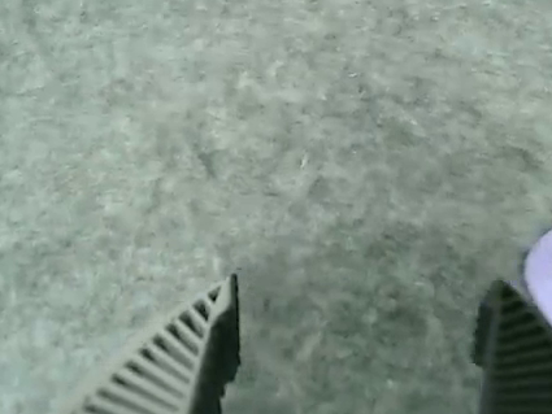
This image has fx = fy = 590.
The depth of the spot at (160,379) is 3.8 in.
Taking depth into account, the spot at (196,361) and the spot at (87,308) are 2.6 in apart.
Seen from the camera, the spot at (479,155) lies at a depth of 7.1 in.
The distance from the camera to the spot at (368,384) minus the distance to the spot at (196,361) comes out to 2.1 in.
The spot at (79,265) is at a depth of 6.3 in.
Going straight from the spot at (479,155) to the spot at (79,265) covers 4.8 in.
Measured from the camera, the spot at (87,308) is 6.2 in away.
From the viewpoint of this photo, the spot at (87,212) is 6.5 in away.
